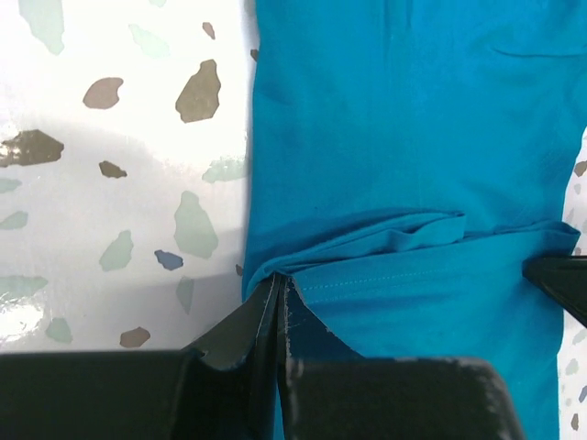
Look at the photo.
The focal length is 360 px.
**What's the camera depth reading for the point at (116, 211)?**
About 12.5 centimeters.

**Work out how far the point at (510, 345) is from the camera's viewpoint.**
About 22.6 centimeters.

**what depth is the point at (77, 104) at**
About 11.6 centimeters.

